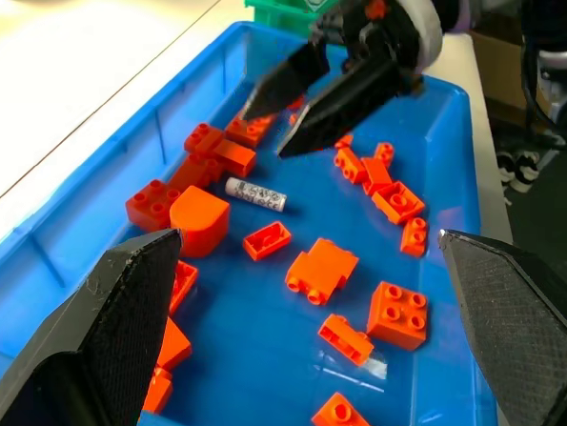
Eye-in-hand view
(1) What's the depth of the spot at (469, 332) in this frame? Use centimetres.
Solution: approximately 8 cm
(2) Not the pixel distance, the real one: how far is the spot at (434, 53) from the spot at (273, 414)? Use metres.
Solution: approximately 0.20 m
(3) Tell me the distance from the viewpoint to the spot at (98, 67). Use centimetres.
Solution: approximately 36 cm
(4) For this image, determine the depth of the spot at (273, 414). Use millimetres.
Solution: approximately 187 mm
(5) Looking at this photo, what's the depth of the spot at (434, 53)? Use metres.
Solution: approximately 0.19 m
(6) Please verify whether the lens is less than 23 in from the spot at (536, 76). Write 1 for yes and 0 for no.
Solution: 1
